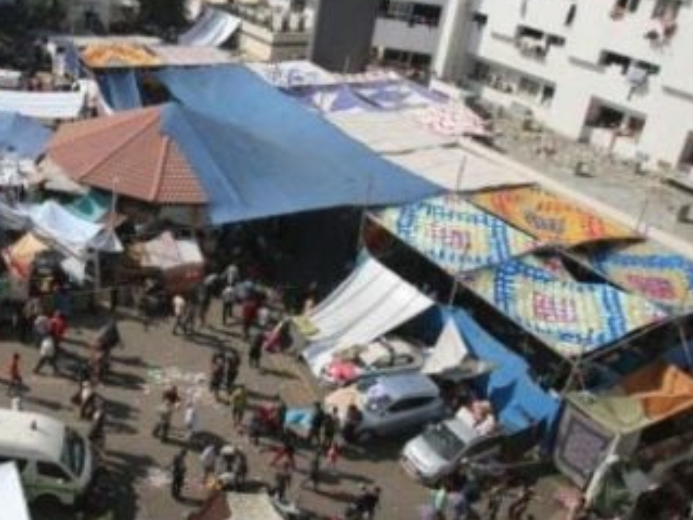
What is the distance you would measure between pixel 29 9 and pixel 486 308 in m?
28.4

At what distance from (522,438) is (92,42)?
2336cm

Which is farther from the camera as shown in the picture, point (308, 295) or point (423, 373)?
point (308, 295)

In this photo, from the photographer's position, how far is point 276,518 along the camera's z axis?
40.5 feet

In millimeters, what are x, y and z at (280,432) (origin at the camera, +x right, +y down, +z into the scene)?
(-1252, 3135, 15338)

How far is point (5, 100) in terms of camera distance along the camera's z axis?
25.2 metres

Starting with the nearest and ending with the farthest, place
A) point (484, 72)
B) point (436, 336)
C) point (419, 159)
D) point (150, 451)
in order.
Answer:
point (150, 451) < point (436, 336) < point (419, 159) < point (484, 72)

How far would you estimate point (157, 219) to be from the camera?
19.9 m

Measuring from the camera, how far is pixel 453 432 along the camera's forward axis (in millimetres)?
15617

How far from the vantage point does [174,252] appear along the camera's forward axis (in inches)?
755

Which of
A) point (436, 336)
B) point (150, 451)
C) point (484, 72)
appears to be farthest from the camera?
point (484, 72)

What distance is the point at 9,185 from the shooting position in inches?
780

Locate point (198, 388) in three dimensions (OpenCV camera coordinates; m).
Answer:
(-2.96, 2.56, 16.31)

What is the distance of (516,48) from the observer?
2943 cm

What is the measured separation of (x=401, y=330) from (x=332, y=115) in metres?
8.98

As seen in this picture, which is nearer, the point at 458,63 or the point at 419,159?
the point at 419,159

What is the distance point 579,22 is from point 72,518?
21576 millimetres

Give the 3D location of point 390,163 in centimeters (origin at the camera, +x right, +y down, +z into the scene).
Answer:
(104, -250, 2197)

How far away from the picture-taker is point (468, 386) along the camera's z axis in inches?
682

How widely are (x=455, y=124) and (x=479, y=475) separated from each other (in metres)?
12.2

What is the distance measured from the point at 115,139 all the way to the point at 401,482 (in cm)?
1067

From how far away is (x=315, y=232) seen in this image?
22.2 meters

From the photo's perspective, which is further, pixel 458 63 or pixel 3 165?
pixel 458 63
